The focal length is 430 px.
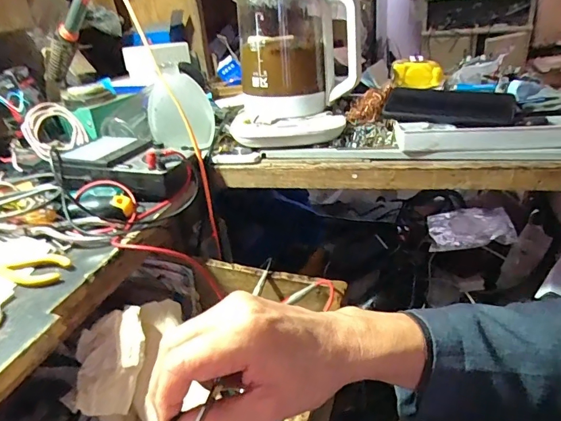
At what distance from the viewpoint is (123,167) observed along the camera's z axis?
52.7 centimetres

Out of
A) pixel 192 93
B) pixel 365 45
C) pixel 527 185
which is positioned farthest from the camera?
pixel 365 45

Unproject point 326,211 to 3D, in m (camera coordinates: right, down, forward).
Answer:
(0.108, 0.002, 1.002)

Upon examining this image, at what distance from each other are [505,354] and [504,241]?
45.2cm

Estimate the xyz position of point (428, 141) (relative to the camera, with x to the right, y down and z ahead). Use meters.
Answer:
(0.185, -0.086, 0.535)

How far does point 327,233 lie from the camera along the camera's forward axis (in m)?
0.91

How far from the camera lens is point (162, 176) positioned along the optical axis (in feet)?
1.70

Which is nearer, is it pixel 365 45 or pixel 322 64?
pixel 322 64

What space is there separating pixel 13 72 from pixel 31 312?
0.43m

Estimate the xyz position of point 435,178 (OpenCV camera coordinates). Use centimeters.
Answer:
(19.3, -4.0, 53.3)

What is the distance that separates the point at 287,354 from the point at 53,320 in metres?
0.22

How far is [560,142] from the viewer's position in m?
0.51

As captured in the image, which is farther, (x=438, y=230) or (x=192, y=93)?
(x=438, y=230)

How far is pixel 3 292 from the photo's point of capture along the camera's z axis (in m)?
0.39

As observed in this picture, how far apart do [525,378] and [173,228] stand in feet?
1.52

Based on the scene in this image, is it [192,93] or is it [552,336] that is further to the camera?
[192,93]

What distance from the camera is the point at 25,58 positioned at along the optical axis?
2.388 feet

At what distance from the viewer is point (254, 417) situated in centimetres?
25.7

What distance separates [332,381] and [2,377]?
24.3 cm

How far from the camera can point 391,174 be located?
54.8 centimetres

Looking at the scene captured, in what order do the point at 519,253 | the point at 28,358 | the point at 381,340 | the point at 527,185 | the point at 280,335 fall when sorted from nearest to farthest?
the point at 280,335 < the point at 381,340 < the point at 28,358 < the point at 527,185 < the point at 519,253

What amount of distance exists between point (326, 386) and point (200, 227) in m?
0.43

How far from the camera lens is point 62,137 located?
72.2 cm
